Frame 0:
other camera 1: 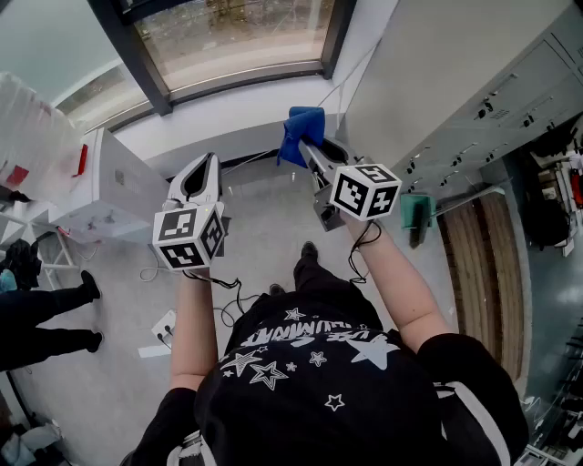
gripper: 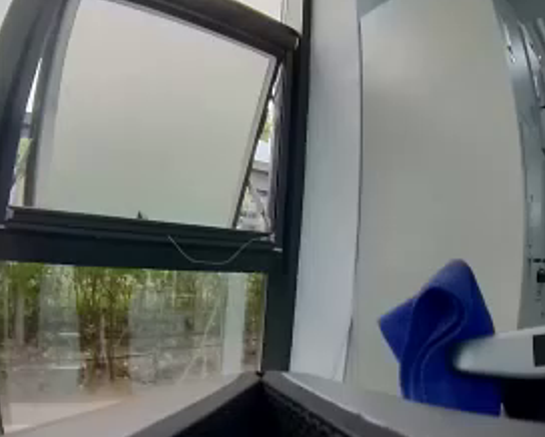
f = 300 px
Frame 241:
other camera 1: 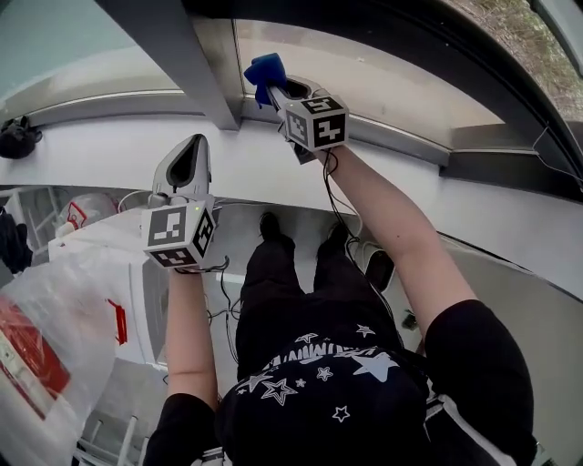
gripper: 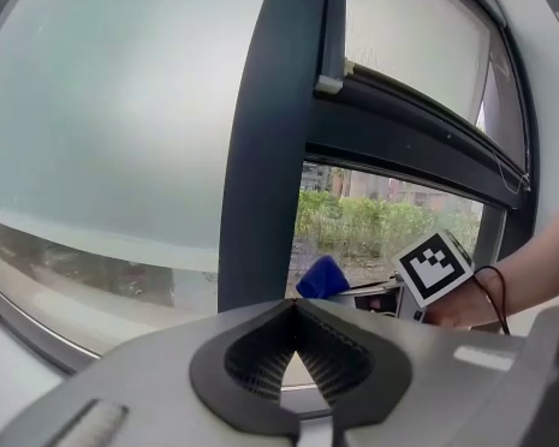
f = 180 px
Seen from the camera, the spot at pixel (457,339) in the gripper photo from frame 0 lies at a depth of 0.185 metres.
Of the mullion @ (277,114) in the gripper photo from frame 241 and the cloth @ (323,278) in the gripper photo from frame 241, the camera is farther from the cloth.
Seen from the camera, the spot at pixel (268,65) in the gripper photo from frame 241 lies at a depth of 0.154 metres.
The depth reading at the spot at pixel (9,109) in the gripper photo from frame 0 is 0.572 metres.
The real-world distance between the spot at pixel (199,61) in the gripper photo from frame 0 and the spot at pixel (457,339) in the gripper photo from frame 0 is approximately 1.152 metres.
